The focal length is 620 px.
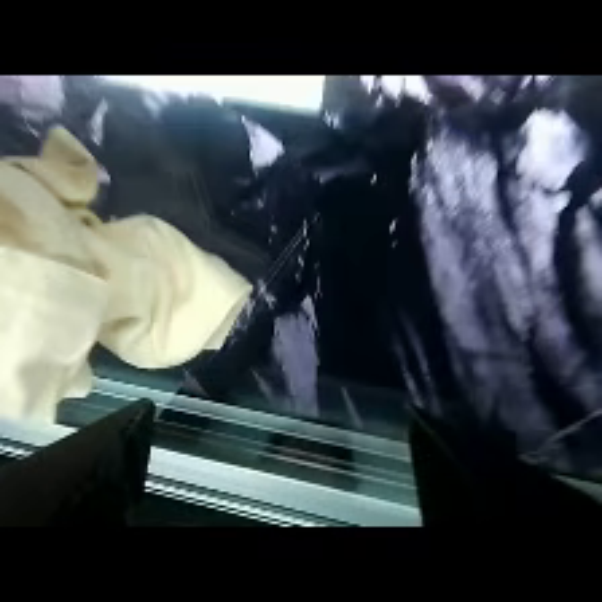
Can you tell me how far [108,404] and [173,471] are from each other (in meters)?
0.062

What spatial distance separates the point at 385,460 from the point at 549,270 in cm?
14.0

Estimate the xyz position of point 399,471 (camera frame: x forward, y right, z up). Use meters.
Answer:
(0.355, 0.078, -0.079)

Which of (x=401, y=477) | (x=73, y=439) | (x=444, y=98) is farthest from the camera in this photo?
(x=401, y=477)

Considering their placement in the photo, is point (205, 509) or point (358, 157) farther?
point (205, 509)

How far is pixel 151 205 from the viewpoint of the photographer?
1.074 ft

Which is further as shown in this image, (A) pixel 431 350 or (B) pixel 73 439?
(A) pixel 431 350

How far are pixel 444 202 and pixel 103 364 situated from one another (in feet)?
0.743

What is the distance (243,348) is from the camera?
0.350 metres

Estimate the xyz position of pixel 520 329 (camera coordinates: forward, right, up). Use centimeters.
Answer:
(29.4, 12.3, 0.2)

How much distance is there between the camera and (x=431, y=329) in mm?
309

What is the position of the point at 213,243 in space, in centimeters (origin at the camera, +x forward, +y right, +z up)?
(32.6, -2.6, 4.8)

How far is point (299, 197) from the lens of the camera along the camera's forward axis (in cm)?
30.1

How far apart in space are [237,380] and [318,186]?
125 millimetres

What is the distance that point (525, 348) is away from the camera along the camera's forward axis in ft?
0.975

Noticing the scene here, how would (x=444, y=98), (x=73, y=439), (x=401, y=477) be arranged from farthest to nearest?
1. (x=401, y=477)
2. (x=444, y=98)
3. (x=73, y=439)

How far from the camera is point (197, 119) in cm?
30.1

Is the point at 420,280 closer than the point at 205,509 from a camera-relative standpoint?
Yes

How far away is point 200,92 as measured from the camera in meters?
0.296

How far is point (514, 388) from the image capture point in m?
0.308

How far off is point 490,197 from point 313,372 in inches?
5.09

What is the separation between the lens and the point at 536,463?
324 mm

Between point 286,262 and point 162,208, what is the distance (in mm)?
72
